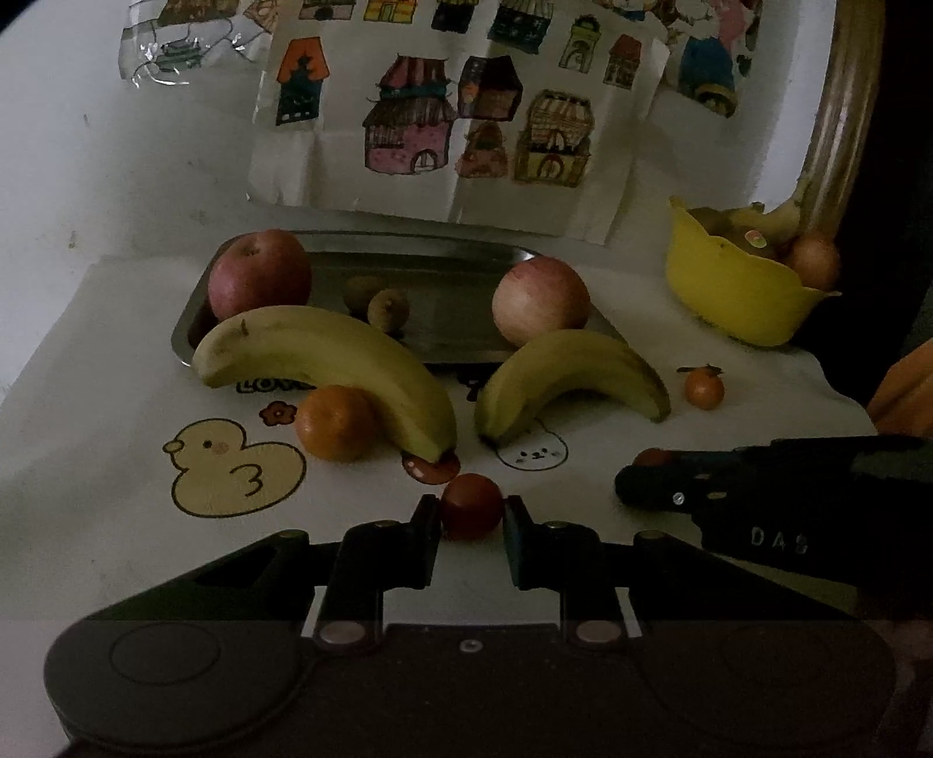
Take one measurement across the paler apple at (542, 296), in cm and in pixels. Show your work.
True span ≈ 6.2 cm
Edges: (492, 312), (585, 284)
Span in the image = √((585 − 492)² + (312 − 284)²) = 97 px
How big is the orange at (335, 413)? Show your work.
True span ≈ 3.5 cm
Edges: (327, 386), (350, 462)
Span in the image = √((350 − 327)² + (462 − 386)²) = 79 px
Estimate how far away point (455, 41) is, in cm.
28.0
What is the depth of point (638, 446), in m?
0.24
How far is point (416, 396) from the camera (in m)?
0.19
